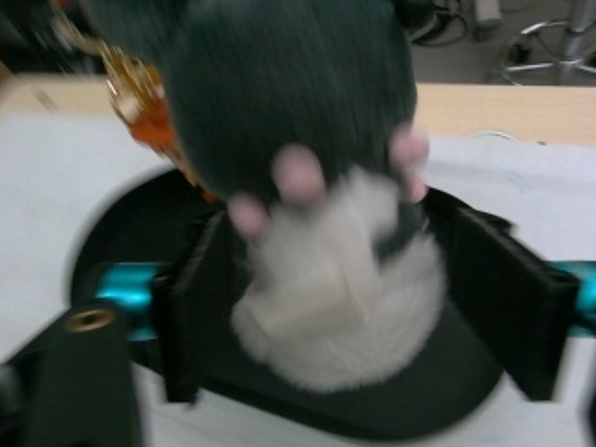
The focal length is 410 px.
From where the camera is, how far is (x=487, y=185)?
0.278 meters

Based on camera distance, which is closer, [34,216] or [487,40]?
[34,216]

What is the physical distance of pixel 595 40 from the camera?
1.093 m

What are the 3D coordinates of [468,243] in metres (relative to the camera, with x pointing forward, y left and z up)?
(0.094, -0.040, -0.005)

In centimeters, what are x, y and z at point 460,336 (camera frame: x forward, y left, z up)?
(22.5, -9.1, -6.3)

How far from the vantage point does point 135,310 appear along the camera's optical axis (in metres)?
0.074

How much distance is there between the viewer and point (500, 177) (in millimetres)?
279

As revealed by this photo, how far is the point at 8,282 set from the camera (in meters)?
0.341

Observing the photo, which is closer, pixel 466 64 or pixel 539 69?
pixel 539 69

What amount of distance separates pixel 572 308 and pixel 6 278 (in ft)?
1.333

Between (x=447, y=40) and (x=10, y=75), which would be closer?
(x=447, y=40)

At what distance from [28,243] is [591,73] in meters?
1.260

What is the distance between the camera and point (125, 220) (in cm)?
33.1

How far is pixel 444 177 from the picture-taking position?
29.1 cm

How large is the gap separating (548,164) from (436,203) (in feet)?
0.297

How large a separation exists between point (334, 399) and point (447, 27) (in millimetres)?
1531

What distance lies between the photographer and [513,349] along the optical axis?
79 millimetres

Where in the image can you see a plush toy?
(315, 187)
